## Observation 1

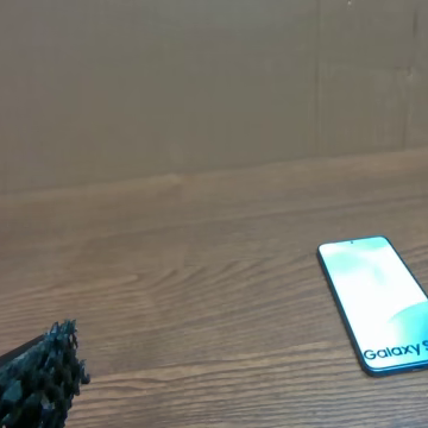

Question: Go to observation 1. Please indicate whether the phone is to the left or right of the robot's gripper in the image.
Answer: right

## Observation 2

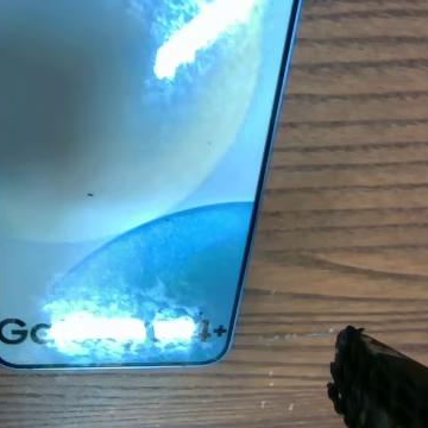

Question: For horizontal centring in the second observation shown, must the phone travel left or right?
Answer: right

